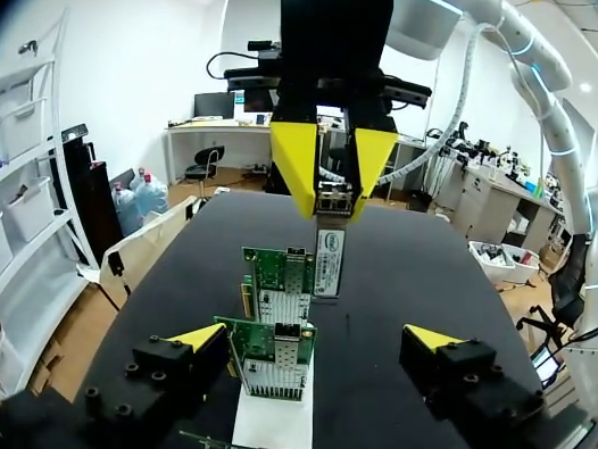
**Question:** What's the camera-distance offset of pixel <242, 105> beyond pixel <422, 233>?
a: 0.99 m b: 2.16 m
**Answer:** b

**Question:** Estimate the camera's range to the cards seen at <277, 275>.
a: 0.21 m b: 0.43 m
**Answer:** a

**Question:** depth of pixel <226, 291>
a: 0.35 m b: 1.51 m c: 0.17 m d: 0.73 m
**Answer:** a

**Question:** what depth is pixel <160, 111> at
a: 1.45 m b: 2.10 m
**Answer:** b

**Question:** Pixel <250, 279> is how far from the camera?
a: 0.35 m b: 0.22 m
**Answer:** b

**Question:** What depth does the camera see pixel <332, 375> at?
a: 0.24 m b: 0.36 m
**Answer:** a

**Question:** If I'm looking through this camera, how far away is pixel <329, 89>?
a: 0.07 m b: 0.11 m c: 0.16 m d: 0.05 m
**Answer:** c

